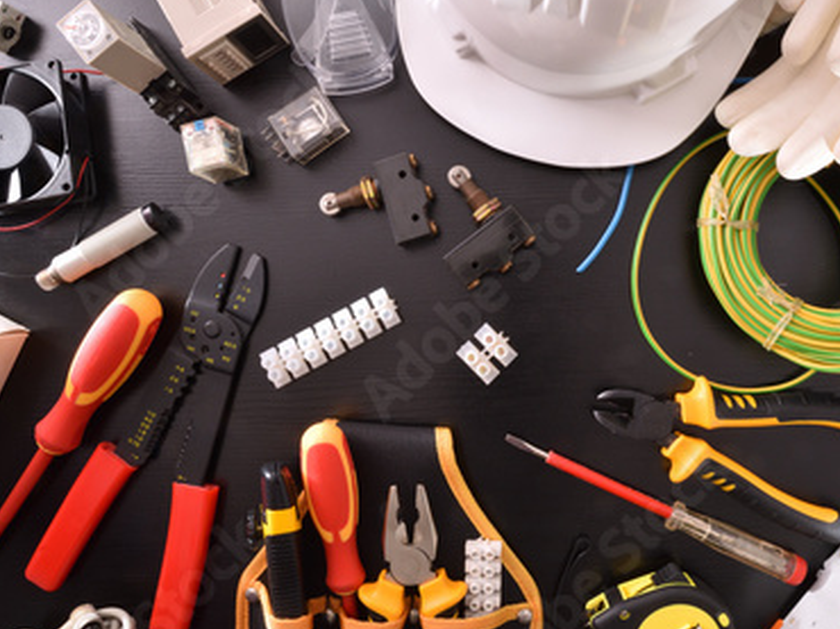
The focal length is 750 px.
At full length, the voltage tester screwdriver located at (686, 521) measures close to eight inches.
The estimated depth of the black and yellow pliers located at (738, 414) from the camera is seventeen inches.
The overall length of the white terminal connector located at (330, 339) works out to three inches.
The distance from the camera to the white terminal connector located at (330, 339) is eighteen inches.
